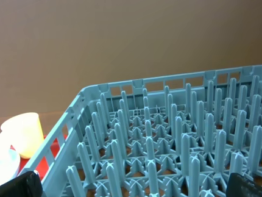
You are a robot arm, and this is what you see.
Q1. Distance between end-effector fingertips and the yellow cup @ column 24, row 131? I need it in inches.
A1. ~14.6 in

